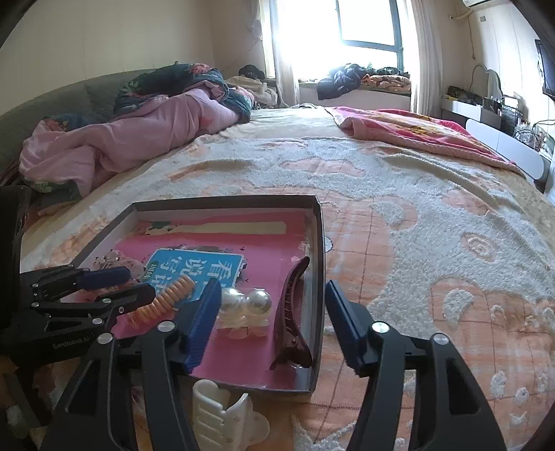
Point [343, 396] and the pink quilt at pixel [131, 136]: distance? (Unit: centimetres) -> 83.8
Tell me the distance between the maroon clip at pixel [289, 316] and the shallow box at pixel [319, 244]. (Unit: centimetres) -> 8.3
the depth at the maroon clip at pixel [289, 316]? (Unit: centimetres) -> 14.0
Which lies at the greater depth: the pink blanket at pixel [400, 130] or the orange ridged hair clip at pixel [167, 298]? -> pink blanket
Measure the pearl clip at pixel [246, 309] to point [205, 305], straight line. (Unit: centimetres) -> 5.8
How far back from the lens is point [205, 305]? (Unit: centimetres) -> 9.1
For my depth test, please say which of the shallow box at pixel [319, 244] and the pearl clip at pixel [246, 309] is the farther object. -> shallow box
